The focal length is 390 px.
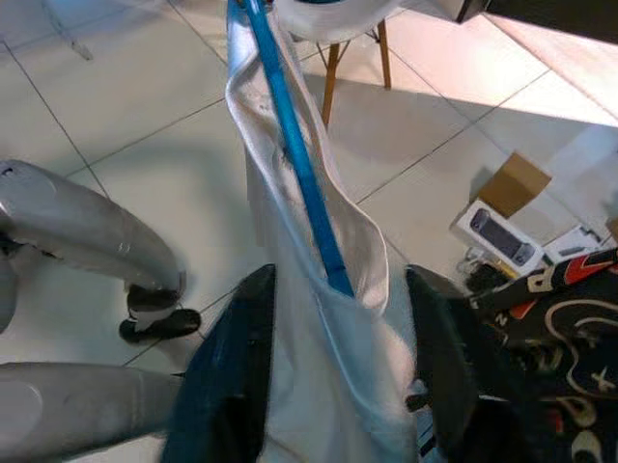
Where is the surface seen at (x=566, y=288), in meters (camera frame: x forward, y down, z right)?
(0.397, 0.064, 0.265)

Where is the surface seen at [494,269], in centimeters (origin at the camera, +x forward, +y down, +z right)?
(101.0, 11.3, 48.6)

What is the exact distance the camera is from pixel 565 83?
1411mm

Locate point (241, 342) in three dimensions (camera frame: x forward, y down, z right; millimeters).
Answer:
(78, 23, -13)

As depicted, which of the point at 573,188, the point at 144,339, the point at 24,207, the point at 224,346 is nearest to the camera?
the point at 224,346

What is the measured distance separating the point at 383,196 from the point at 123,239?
0.767m

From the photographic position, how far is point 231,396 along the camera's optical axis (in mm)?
68

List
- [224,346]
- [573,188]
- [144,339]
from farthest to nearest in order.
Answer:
[573,188] → [144,339] → [224,346]

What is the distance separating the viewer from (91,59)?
124.2 cm

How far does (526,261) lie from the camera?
1.025 metres

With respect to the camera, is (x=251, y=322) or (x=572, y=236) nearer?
(x=251, y=322)

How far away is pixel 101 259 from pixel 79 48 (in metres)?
1.075

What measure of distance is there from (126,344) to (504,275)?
948 millimetres

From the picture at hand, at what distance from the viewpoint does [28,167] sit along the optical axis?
41.3cm

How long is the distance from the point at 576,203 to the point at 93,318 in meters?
1.386

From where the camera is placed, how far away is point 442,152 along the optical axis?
47.38 inches

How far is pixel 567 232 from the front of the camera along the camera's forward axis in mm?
1108

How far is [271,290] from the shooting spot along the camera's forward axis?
0.323 ft

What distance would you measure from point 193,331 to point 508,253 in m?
0.823

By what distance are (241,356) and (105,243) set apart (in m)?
0.479

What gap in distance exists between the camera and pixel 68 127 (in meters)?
1.122

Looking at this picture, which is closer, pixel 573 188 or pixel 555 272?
pixel 555 272

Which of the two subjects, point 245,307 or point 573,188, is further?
point 573,188
